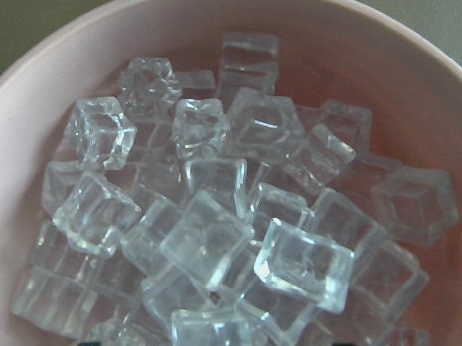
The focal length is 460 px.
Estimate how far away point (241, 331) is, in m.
0.166
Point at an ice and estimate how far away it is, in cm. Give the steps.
Position in the image: (98, 131)
Opposite edges: (65, 132), (135, 132)
Size in pixels = 135 - 65 = 70 px
Actual size: about 3.1 cm
Depth = focal length * actual size / size in pixels = 460 * 3.1 / 70 = 20.4 cm
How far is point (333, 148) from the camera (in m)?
0.180
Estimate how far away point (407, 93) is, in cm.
16.5
